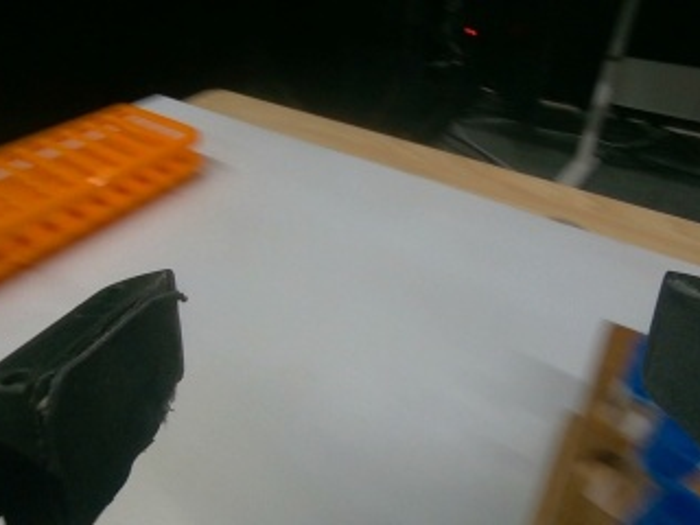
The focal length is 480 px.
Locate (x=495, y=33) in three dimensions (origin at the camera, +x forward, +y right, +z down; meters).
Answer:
(1.883, 0.585, -0.918)

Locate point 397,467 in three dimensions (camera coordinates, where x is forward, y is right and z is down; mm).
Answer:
(248, 25, 107)

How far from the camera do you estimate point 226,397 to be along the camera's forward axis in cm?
28.5

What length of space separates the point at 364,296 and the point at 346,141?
0.287m

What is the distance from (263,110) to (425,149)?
24.0cm

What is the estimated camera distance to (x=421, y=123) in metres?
1.767

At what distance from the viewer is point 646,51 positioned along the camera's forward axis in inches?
59.63

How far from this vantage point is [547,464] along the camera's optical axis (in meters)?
0.241

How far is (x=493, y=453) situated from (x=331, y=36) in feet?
4.985

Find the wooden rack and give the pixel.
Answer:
(598, 460)

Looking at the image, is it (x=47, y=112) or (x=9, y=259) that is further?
(x=47, y=112)

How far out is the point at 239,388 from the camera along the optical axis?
0.289 metres

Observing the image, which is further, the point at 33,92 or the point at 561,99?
the point at 561,99

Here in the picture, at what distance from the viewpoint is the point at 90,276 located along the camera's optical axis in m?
0.373

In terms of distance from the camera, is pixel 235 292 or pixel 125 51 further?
pixel 125 51

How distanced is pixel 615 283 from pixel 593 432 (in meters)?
0.209

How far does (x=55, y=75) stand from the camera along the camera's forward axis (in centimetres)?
110.2

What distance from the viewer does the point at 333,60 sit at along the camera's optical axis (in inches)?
61.52
